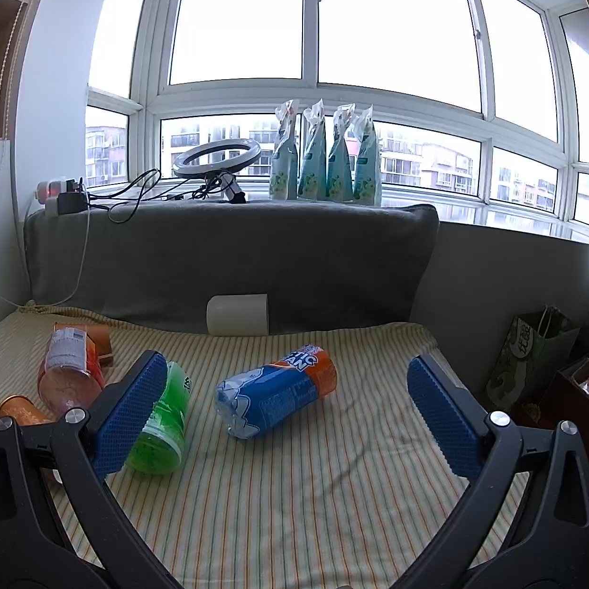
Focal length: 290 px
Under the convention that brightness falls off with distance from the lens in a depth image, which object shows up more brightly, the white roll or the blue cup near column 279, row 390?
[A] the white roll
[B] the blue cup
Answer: [B] the blue cup
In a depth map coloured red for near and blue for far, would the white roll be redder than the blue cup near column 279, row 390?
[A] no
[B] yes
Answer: [A] no
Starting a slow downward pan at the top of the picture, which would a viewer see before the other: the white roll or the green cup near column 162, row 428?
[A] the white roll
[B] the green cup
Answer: [A] the white roll
